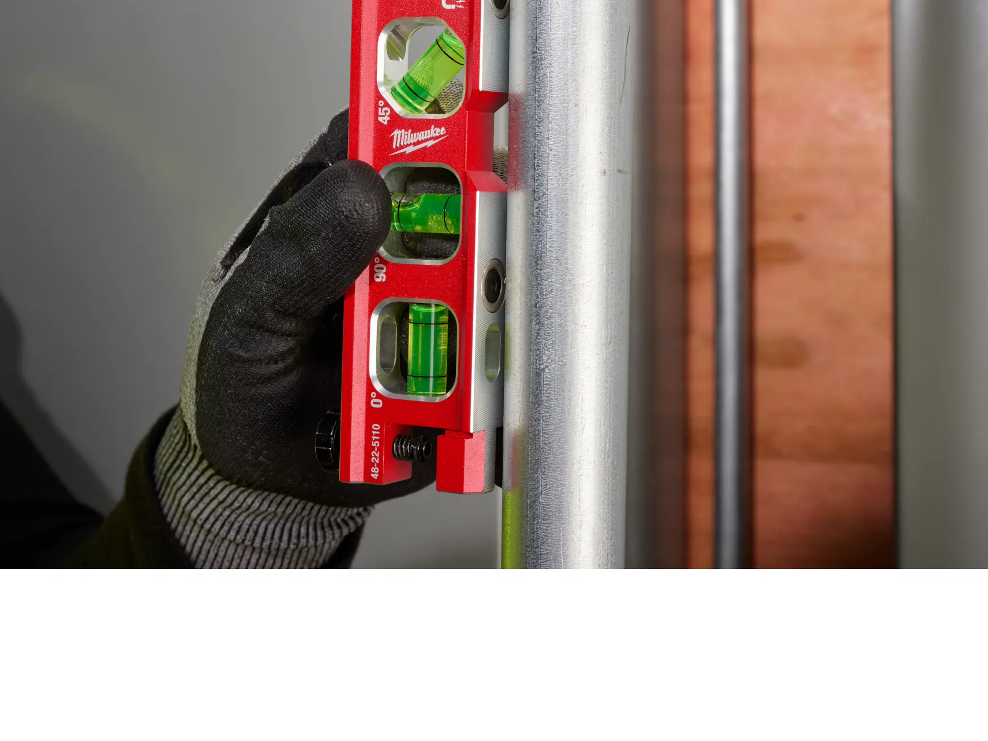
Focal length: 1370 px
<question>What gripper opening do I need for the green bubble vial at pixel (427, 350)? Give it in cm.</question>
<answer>1</answer>
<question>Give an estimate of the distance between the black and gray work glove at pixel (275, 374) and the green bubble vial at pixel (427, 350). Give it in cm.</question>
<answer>7</answer>
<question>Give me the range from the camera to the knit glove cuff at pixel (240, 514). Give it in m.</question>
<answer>0.44</answer>
